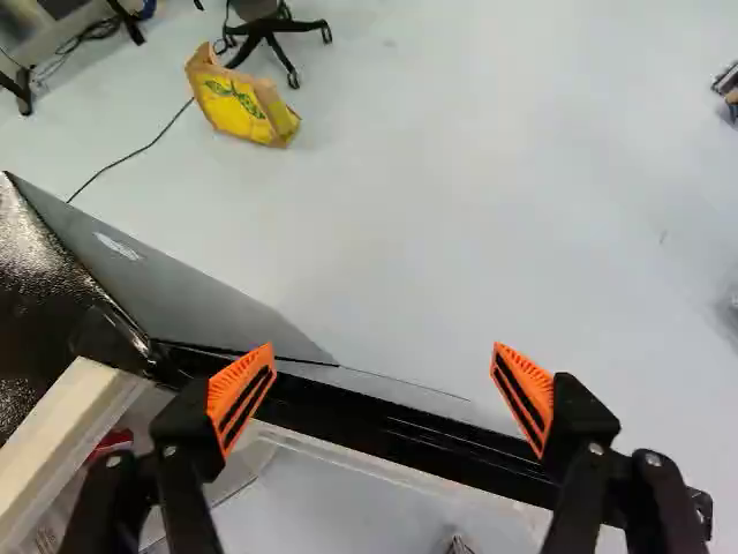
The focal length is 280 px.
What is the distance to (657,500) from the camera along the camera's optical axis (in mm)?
85

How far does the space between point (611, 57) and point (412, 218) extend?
134.8 cm

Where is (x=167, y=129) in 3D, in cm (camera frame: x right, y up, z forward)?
(-116.4, 87.0, 149.3)

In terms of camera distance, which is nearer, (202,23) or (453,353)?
(453,353)

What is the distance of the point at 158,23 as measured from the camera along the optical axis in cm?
184.8

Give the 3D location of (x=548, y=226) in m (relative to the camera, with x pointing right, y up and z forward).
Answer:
(0.674, 0.245, 1.099)

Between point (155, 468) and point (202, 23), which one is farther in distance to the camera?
point (202, 23)

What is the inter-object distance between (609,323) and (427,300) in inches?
25.27

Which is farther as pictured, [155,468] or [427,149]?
[427,149]

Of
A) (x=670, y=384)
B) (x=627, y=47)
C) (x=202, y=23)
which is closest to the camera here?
(x=670, y=384)

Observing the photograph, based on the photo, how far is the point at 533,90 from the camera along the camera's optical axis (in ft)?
4.307

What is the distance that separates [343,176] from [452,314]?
798 millimetres

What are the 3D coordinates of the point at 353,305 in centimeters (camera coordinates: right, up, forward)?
(-10.3, -6.7, 108.2)

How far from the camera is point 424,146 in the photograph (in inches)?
50.42

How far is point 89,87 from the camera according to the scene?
1712 mm

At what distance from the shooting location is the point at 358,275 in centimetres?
111.8

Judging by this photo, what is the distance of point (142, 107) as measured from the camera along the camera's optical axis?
1578 mm

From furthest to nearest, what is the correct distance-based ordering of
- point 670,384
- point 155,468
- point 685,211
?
point 685,211 > point 670,384 > point 155,468

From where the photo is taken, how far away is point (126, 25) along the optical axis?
1727mm

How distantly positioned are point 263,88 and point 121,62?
150.1 centimetres

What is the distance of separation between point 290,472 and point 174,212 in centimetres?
125.4

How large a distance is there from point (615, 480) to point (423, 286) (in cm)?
98.1

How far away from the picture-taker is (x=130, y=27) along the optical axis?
1.723 metres
